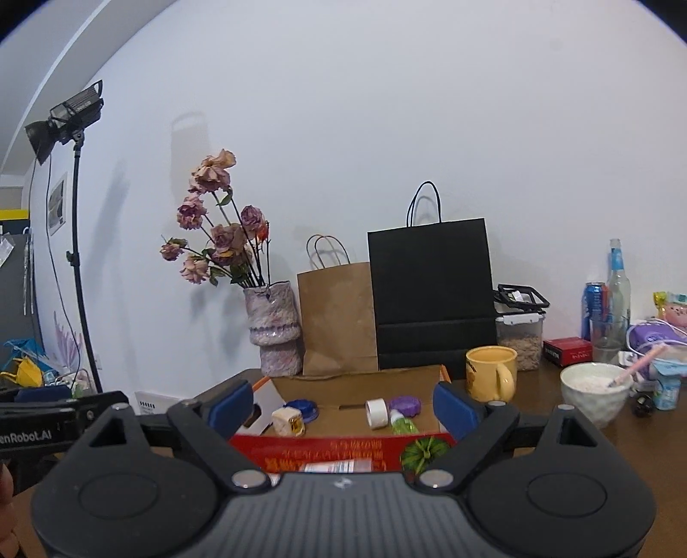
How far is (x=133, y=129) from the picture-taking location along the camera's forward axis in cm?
100.5

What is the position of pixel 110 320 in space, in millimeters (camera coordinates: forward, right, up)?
(1219, -1114, -50)

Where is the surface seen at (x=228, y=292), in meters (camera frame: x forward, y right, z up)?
(0.933, -0.357, 0.053)

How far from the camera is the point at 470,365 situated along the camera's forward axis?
1.677ft

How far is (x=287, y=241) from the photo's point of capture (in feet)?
2.746

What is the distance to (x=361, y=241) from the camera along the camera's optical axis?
769 millimetres

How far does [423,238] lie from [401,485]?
609mm

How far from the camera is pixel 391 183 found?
720 millimetres

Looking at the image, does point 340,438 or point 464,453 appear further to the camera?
point 340,438

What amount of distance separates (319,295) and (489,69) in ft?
2.433

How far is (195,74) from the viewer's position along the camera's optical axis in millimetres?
857

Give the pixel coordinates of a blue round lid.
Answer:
(303,408)

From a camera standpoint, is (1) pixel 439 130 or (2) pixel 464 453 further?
(1) pixel 439 130

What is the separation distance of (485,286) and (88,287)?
1752mm

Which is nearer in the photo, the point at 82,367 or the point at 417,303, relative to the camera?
the point at 417,303

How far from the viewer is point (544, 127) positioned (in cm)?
56.3

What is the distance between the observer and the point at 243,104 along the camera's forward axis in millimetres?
814

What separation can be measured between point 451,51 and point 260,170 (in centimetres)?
63.1
